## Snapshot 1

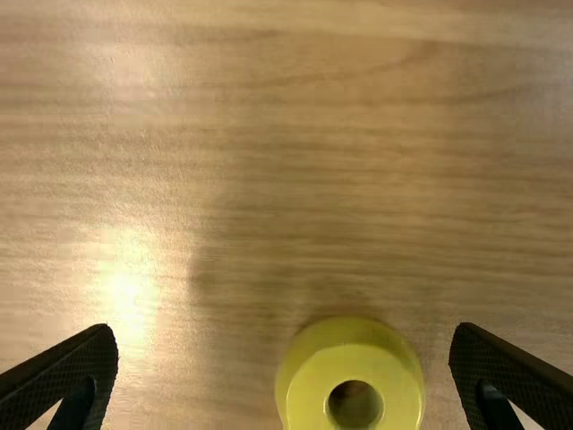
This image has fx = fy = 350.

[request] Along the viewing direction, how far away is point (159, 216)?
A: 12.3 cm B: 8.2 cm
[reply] A
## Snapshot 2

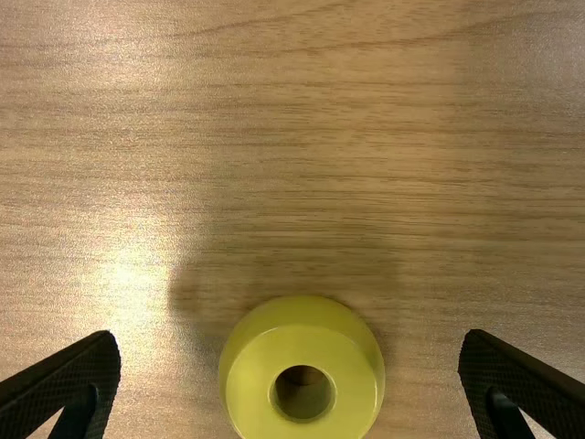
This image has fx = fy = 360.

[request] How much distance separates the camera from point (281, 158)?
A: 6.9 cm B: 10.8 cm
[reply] B
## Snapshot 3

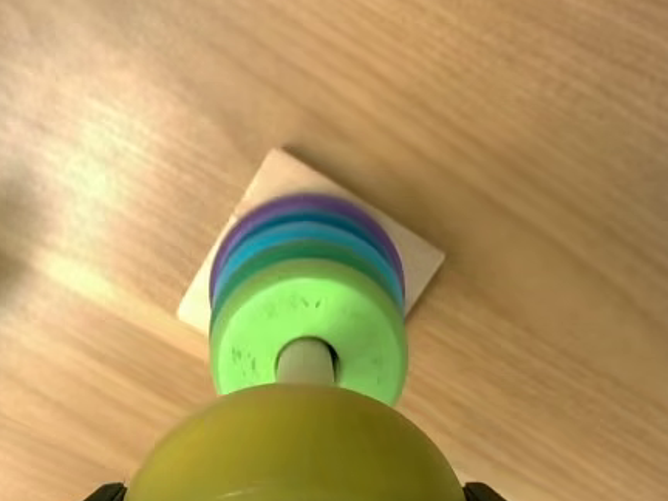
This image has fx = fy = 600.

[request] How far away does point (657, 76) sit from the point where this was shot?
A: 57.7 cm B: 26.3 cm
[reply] B
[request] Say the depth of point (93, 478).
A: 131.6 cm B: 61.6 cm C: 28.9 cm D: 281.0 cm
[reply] C
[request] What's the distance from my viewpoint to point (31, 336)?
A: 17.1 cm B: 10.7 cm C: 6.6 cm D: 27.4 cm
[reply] D
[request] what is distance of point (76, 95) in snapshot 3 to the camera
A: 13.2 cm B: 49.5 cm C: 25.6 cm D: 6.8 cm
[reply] C
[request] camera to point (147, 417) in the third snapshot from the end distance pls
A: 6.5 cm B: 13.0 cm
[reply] B
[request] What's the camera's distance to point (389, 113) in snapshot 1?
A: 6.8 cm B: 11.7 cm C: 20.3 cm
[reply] B
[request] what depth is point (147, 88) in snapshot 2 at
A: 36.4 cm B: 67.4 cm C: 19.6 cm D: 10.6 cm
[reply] D
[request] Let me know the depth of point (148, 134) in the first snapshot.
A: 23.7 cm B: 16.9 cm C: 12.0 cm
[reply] C
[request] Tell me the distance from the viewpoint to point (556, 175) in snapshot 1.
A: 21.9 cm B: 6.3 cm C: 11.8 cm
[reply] C
